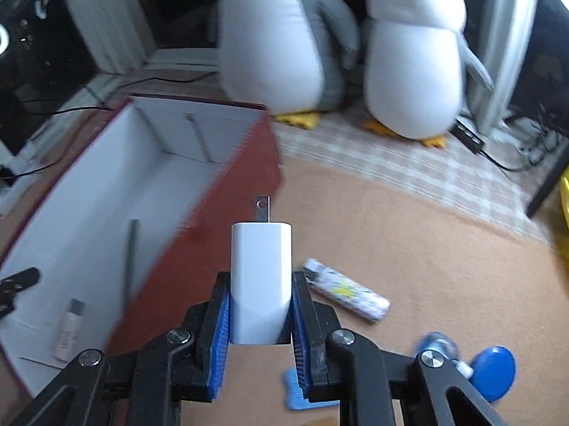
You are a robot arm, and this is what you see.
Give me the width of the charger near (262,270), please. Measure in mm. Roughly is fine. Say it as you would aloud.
Twenty-three millimetres.
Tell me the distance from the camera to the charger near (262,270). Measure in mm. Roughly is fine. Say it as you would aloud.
One hundred eight millimetres.
